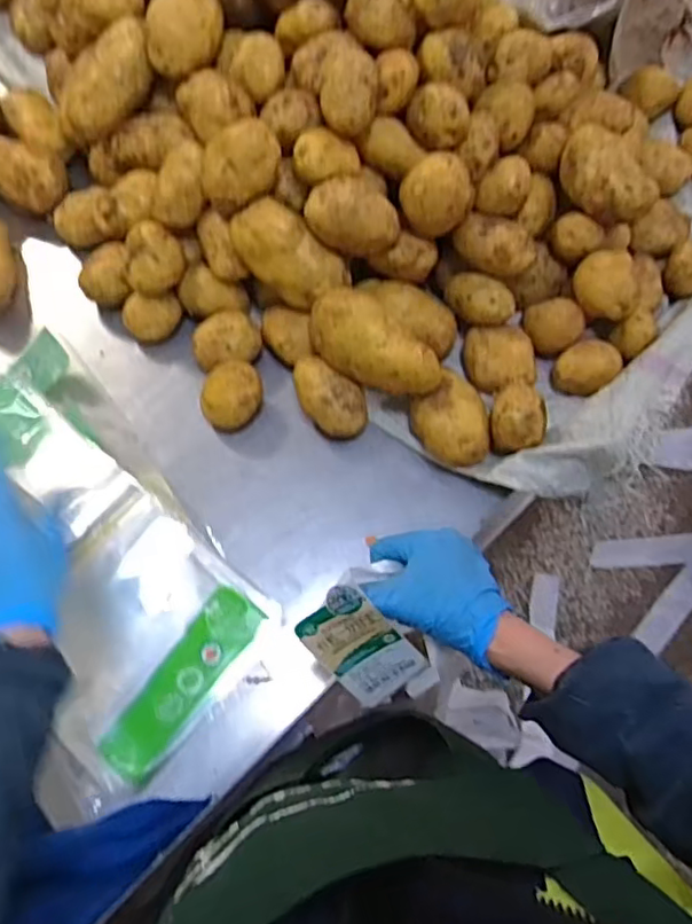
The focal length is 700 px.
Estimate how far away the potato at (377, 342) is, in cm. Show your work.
Edge pixels: (320, 295), (428, 394)
Actual size ≈ 14.5 cm
Apparent size = √((428 - 320)² + (394 - 295)²) = 147 px
Depth = focal length × actual size / apparent size = 700 × 14.5 / 147 = 69.0 cm
